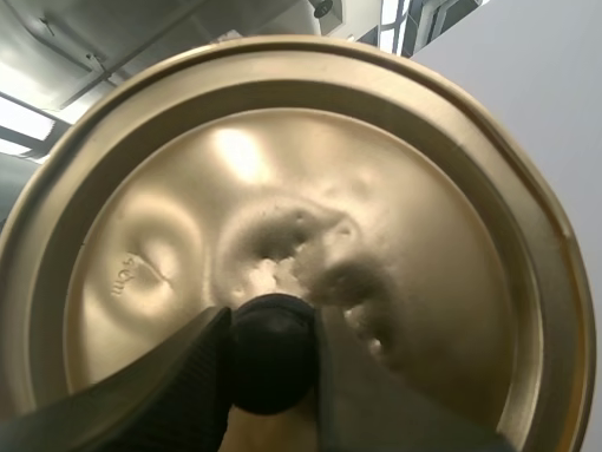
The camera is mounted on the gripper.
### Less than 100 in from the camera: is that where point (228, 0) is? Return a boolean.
True

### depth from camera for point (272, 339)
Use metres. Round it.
About 0.12 m

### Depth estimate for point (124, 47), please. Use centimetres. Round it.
About 176 cm

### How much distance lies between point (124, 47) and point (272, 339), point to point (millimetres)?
About 1908 mm

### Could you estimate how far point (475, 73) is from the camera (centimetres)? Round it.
About 37 cm

